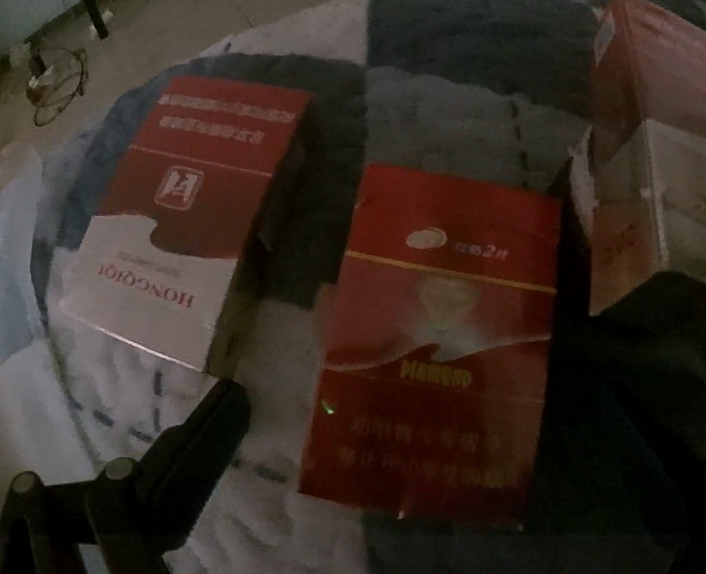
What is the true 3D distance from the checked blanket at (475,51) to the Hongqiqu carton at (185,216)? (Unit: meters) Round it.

approx. 0.14 meters

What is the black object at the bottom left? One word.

gripper

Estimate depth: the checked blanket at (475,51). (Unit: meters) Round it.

approx. 0.15 meters

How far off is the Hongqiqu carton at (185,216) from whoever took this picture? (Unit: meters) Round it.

approx. 0.10 meters

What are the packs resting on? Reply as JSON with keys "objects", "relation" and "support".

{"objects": "packs", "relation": "on", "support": "patchwork quilt"}

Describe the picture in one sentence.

Red and white cigarette packs lie on a blue, grey and white patchwork quilt, with a black gripper at the lower left.

